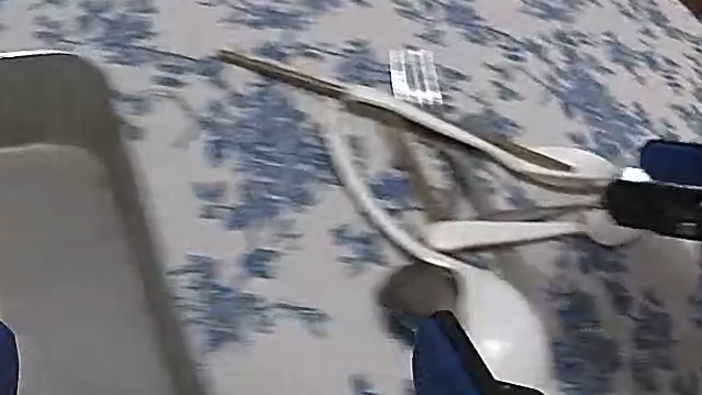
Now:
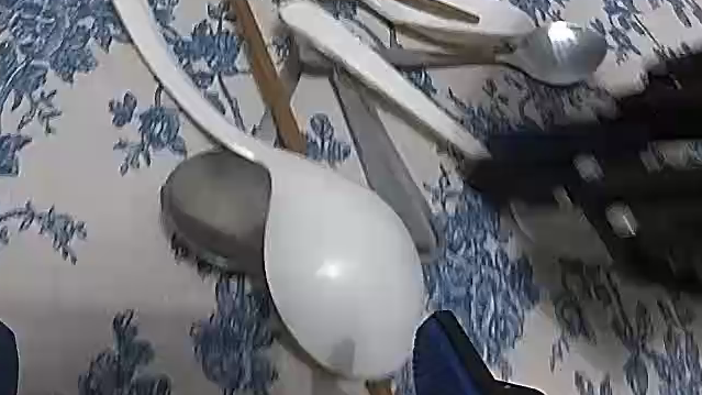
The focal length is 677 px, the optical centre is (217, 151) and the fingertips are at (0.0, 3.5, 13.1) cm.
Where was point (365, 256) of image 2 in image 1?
[520, 329]
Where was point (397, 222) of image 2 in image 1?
[531, 310]
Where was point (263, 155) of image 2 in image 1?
[448, 263]
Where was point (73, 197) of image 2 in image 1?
[316, 294]
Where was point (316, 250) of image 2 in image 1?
[492, 325]
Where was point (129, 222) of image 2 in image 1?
[356, 312]
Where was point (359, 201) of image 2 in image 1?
[509, 293]
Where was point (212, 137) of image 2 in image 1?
[409, 254]
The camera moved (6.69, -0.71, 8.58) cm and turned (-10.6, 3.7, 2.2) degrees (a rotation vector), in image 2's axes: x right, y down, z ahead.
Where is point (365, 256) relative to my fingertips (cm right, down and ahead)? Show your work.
Match in image 1: (520, 329)
Lens distortion: too large to triangulate
Estimated depth ≈ 16.9 cm
Right of the camera = (x - centre x) × depth / focal length = (365 - 217) × 16.9 / 677 = 3.7 cm
Down from the camera = (y - centre y) × depth / focal length = (256 - 151) × 16.9 / 677 = 2.6 cm
From the fingertips = (right, down, depth) - fingertips = (3.7, 2.6, 16.9) - (0.0, 3.5, 13.1) = (3.7, -0.9, 3.8) cm
Is that point where the fingertips would close? no
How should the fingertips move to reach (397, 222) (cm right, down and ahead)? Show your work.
Match in image 1: (531, 310)
Lens distortion: too large to triangulate
Estimated depth ≈ 18.5 cm
Right of the camera = (x - centre x) × depth / focal length = (397 - 217) × 18.5 / 677 = 4.9 cm
Down from the camera = (y - centre y) × depth / focal length = (222 - 151) × 18.5 / 677 = 1.9 cm
From the fingertips = (right, down, depth) - fingertips = (4.9, 1.9, 18.5) - (0.0, 3.5, 13.1) = (4.9, -1.6, 5.4) cm
Is that point where the fingertips would close? no
